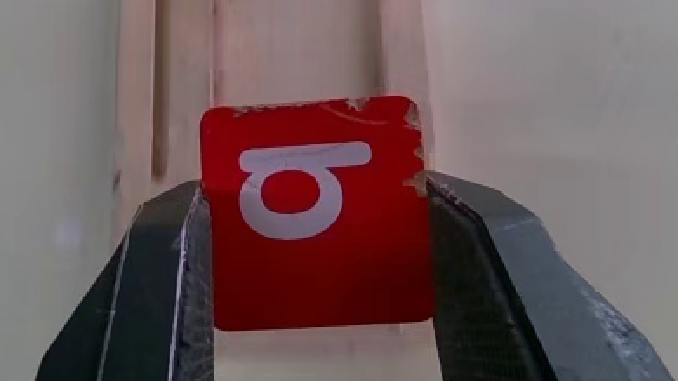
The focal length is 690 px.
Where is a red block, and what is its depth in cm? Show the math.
Location: (313, 192)
Opposite edges: (308, 104), (323, 324)
Size in pixels = sqrt((323 - 308)^2 + (324 - 104)^2) = 221 px
Real size: about 3.1 cm
Distance from the camera = focal length * real size / size in pixels = 690 * 3.1 / 221 = 9.7 cm
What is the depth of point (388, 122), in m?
0.098
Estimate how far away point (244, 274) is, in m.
0.095
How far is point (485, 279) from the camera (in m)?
0.072
